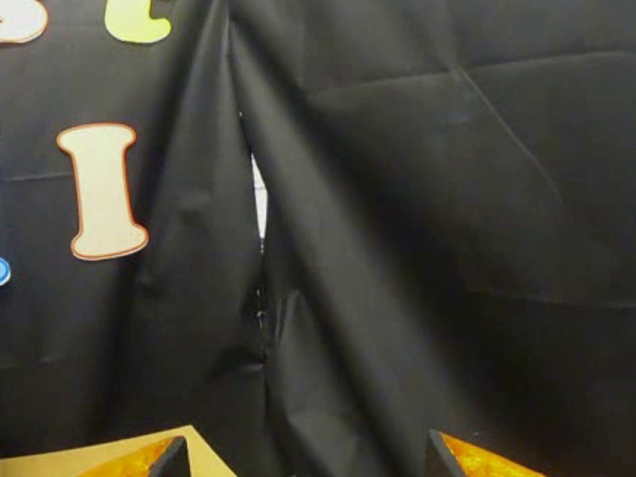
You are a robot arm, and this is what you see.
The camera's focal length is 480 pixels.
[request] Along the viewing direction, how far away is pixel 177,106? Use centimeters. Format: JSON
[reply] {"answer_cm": 100.9}
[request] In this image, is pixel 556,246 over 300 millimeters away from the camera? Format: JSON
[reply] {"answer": true}
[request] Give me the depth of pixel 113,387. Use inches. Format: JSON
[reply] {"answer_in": 34.7}
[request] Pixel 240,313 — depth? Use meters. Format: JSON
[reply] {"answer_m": 1.028}
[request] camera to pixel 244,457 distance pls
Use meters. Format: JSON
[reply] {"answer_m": 1.025}
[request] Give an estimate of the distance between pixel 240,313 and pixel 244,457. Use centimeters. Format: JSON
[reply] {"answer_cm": 42.1}
